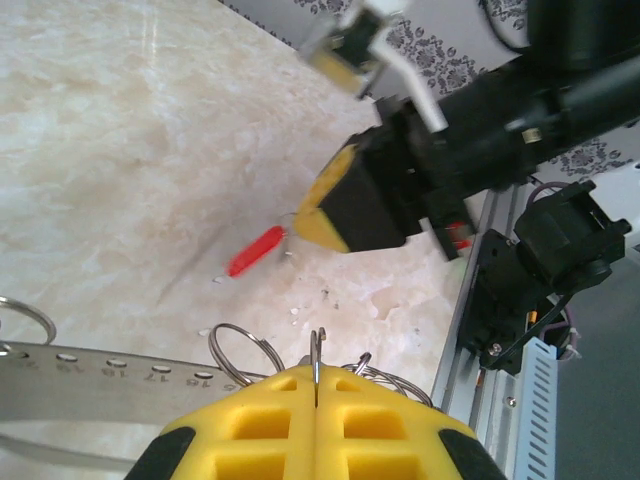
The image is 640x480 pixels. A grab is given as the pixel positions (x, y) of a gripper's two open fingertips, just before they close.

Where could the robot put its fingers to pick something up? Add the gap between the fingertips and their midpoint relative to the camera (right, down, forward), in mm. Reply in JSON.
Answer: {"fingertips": [[241, 246], [267, 274]], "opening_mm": 37, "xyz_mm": [-54, 16, 361]}

